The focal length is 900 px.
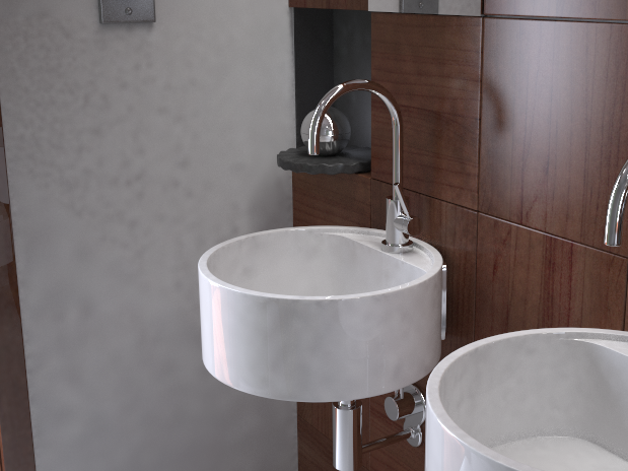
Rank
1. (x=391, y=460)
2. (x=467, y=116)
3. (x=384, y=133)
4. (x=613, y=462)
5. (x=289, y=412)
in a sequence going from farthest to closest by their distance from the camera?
(x=289, y=412) → (x=391, y=460) → (x=384, y=133) → (x=467, y=116) → (x=613, y=462)

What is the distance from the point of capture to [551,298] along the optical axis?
137 cm

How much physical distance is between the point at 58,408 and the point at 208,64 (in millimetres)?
763

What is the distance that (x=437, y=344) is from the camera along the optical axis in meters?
1.50

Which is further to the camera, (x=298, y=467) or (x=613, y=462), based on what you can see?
(x=298, y=467)

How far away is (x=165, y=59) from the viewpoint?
1806 millimetres

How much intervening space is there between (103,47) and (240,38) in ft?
0.96

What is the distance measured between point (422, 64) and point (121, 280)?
77 centimetres

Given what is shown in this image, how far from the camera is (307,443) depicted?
84.7 inches

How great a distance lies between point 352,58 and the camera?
1.94m

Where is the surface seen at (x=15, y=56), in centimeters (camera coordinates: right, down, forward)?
(-54, -33, 166)

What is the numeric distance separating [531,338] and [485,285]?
303 millimetres

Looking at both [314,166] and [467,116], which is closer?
[467,116]

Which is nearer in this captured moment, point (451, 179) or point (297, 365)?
point (297, 365)

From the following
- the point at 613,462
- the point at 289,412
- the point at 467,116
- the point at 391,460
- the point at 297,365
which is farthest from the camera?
the point at 289,412

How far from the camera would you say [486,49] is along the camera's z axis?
4.60ft

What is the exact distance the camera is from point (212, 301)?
4.73 ft

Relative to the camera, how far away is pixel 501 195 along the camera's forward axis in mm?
1425

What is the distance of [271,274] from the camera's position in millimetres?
1725

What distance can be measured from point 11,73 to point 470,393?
103 cm

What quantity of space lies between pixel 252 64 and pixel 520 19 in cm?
73

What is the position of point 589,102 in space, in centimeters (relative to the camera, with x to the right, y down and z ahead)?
(39, -19, 124)

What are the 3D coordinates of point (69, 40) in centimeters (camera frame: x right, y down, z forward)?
(-46, -37, 170)
